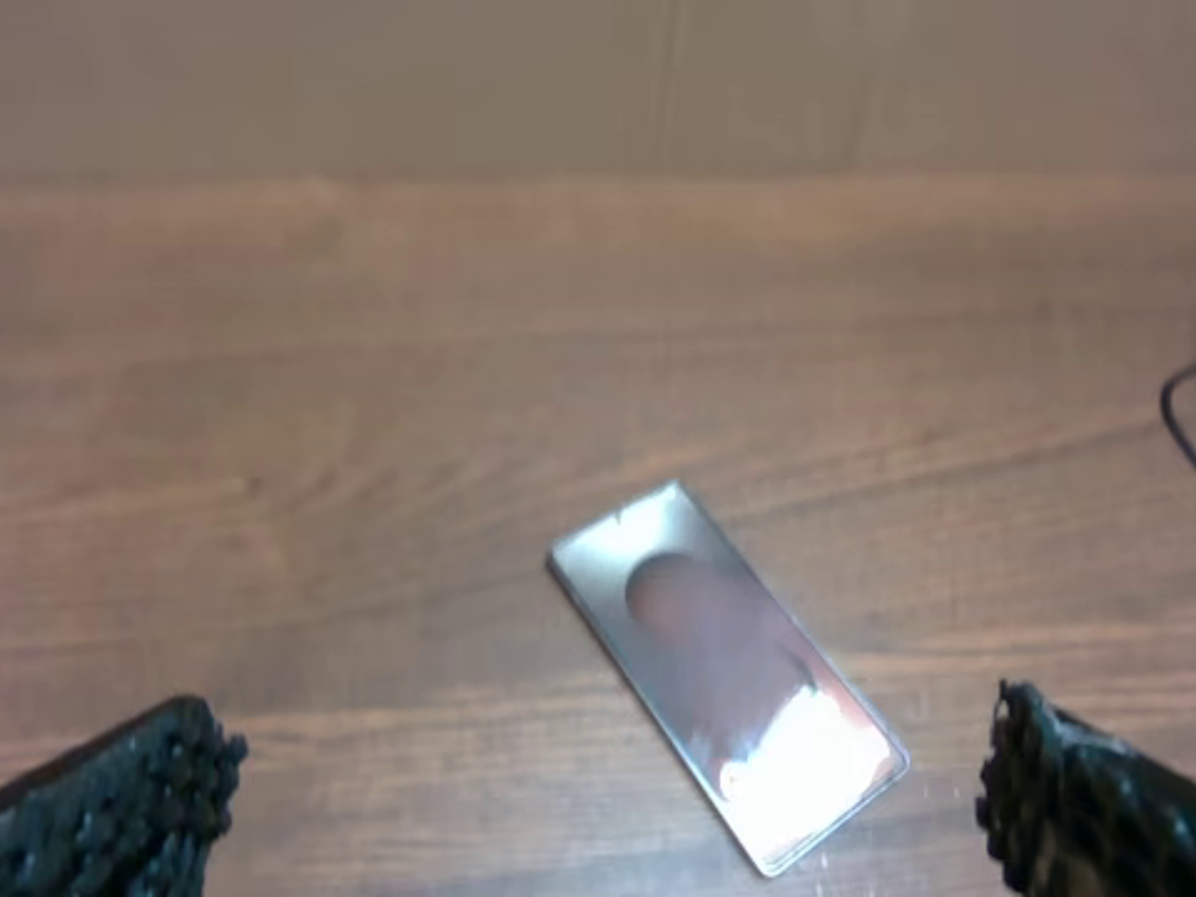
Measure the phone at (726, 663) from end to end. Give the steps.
Physical span ≈ 16.2 cm
Edge pixels: (618, 511), (841, 824)
Apparent span = √((841 - 618)² + (824 - 511)²) = 384 px
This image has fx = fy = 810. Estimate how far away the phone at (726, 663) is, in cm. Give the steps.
Depth = focal length · physical span / apparent span = 810 · 16.2 / 384 = 34.2 cm
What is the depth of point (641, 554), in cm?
37.7
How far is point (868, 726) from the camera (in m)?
0.335
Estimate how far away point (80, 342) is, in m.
0.445
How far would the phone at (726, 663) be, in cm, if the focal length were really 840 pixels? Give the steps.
Depth = focal length · physical span / apparent span = 840 · 16.2 / 384 = 35.4 cm
